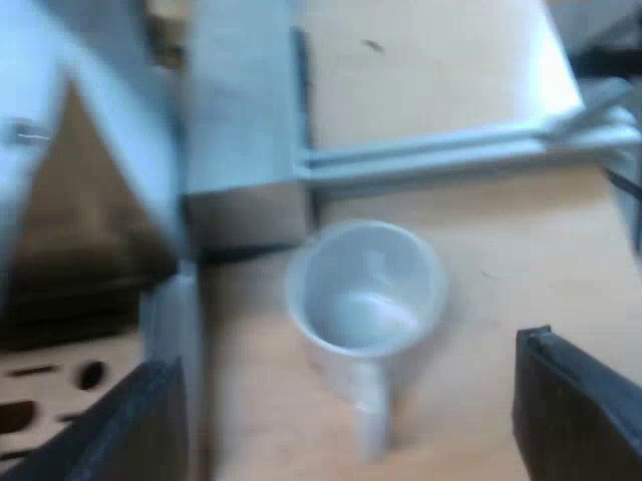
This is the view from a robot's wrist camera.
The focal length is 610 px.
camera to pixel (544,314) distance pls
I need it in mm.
396
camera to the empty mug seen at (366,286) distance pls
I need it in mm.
372
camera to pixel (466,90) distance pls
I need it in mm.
497
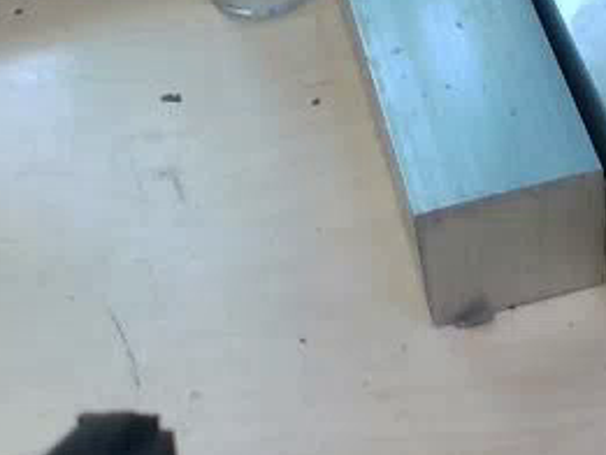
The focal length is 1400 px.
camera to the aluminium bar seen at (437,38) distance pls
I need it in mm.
394
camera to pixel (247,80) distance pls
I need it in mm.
472
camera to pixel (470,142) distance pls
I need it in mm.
368
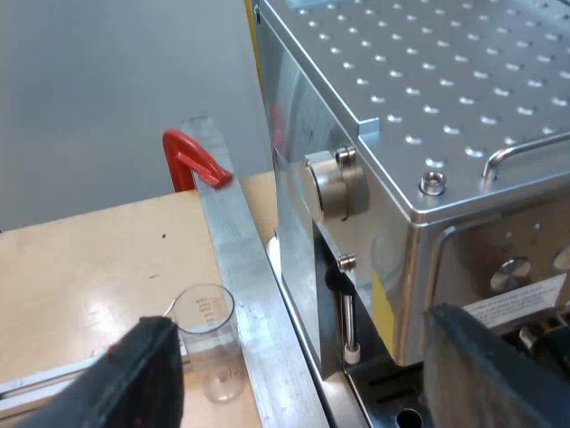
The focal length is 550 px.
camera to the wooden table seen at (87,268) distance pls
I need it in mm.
653
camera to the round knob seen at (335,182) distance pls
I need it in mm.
274
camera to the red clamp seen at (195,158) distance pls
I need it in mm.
685
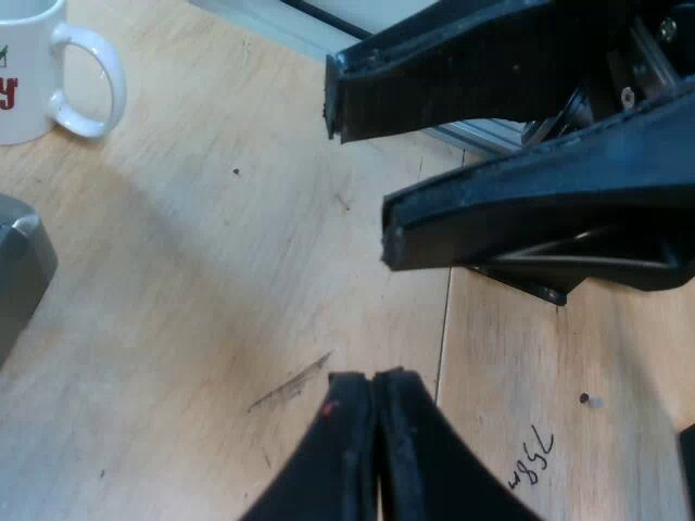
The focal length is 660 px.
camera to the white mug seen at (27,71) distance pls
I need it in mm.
377
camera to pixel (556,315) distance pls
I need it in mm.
516
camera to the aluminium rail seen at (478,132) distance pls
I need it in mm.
599
